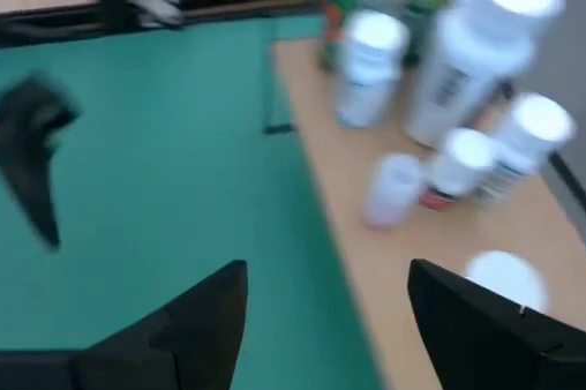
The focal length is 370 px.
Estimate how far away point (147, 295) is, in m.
0.394
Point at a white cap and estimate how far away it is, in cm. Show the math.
Position in the image: (463, 163)
Edge pixels: (444, 192), (481, 134)
Size in the image = sqrt((481 - 444)**2 + (192 - 134)**2) = 69 px
Real size ~ 4.7 cm
Distance = focal length * real size / size in the image = 370 * 4.7 / 69 = 25.2 cm
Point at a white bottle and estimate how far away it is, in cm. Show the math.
Position in the image: (482, 44)
Edge pixels: (432, 37), (504, 79)
Size in the image = sqrt((504 - 432)**2 + (79 - 37)**2) = 83 px
Real size ~ 5.6 cm
Distance = focal length * real size / size in the image = 370 * 5.6 / 83 = 25.0 cm
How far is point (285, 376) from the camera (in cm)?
37.3
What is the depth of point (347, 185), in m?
0.305
